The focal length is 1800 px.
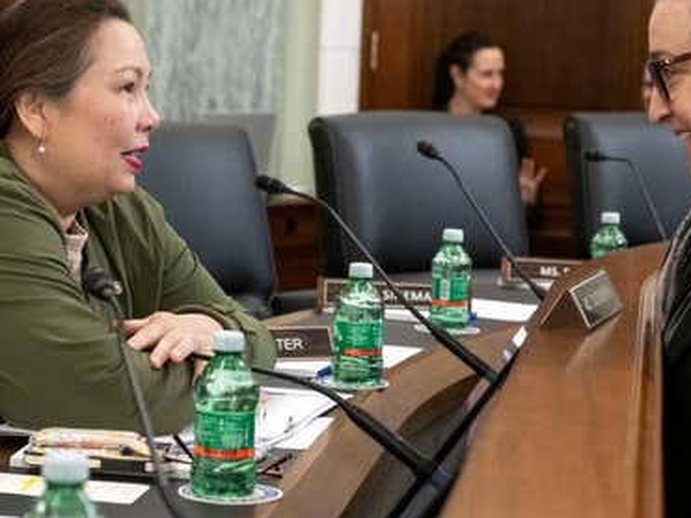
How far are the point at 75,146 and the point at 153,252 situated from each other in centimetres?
34

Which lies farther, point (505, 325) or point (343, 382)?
point (505, 325)

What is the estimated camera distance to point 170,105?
6.36m

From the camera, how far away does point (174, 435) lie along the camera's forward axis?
2.20 m

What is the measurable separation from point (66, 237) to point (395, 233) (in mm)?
1813

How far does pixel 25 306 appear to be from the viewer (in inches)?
90.1

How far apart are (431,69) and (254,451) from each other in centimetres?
504

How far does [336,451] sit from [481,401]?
222 millimetres

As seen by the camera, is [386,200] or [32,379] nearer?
[32,379]

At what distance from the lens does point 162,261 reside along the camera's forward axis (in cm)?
284

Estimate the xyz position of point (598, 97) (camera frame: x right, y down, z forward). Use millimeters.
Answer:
(963, -613, 6842)

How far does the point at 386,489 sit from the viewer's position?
79.2 inches

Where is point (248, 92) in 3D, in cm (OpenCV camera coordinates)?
(-34, -59, 640)

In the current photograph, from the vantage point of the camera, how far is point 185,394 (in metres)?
2.32

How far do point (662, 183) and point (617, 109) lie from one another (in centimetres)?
204

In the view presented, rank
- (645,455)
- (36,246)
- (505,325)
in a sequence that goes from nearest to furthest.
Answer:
1. (645,455)
2. (36,246)
3. (505,325)

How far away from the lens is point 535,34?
691 cm

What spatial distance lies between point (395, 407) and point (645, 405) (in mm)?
631

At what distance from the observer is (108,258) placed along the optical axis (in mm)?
2757

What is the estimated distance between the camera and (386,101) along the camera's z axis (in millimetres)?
6758

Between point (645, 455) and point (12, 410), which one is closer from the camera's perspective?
point (645, 455)

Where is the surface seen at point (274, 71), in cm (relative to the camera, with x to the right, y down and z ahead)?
(-25, -67, 643)

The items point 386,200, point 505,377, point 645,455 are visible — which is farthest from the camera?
point 386,200
